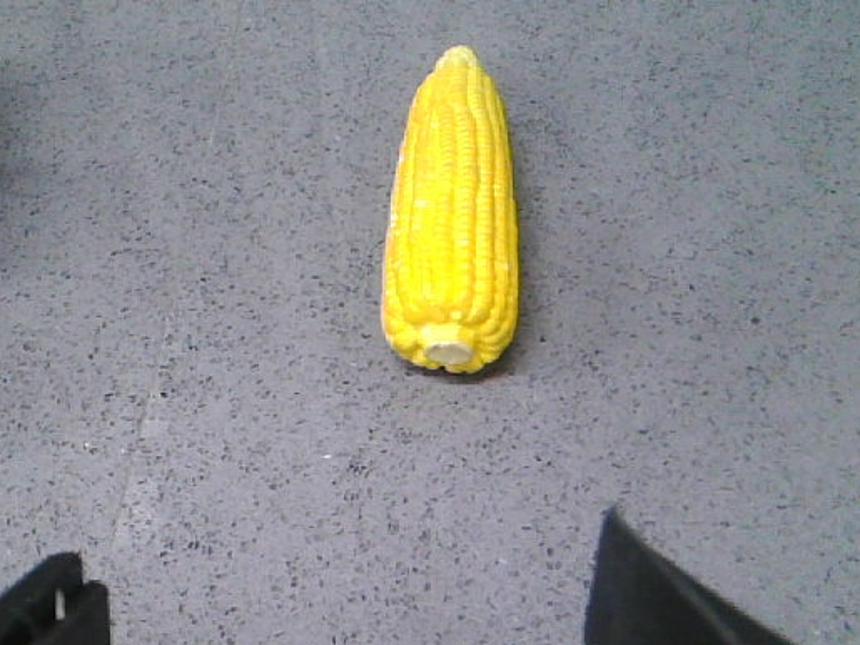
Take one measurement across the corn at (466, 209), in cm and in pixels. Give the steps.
Actual span ≈ 4.8 cm
Opposite edges: (391, 209), (515, 209)
Span in the image = 515 - 391 = 124 px
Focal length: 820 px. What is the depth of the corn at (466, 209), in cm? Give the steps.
Depth = focal length × actual span / span in the image = 820 × 4.8 / 124 = 31.7 cm
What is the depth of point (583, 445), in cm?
30.1
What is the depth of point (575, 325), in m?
0.334
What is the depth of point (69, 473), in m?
0.307
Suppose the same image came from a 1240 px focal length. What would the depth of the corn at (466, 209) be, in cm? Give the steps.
Depth = focal length × actual span / span in the image = 1240 × 4.8 / 124 = 48.0 cm
